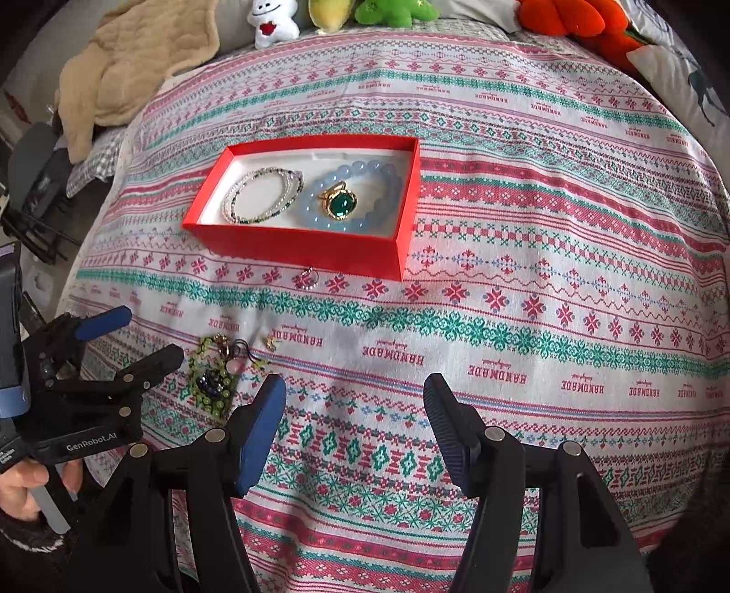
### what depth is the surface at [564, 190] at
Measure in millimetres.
182mm

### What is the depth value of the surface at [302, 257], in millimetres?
205mm

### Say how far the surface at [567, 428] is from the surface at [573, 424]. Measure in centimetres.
0.5cm

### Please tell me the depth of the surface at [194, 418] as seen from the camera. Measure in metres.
0.192m

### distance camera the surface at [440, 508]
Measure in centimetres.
13.4cm

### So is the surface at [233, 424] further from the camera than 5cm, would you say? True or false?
True

